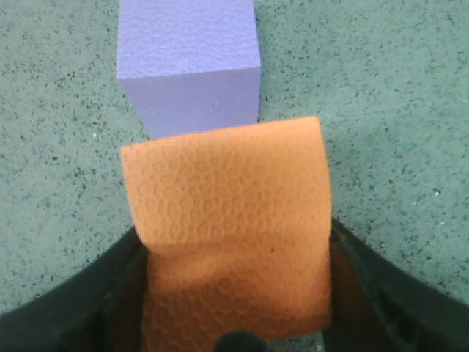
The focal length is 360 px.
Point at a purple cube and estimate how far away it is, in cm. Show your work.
Pixel: (189, 58)
Opposite edges: (116, 68), (260, 68)
Apparent size = 260 - 116 = 144 px
Physical size ≈ 5.9 cm
Distance from the camera = focal length * physical size / apparent size = 360 * 5.9 / 144 = 14.8 cm
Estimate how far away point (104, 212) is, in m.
0.189
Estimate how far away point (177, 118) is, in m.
0.182
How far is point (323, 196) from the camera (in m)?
0.100
